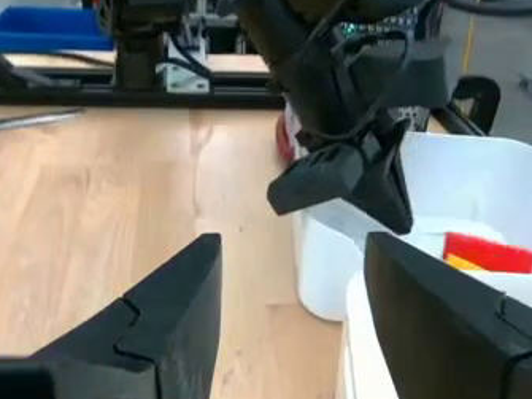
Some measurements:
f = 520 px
### Does the white bin at pixel column 478, row 178 appear somewhere other than left of the photo's centre?
Yes

### Suppose a robot drags the white bin at pixel column 478, row 178 a little to the left. Relative to the image, is that toward the centre or away from the centre?
Toward the centre

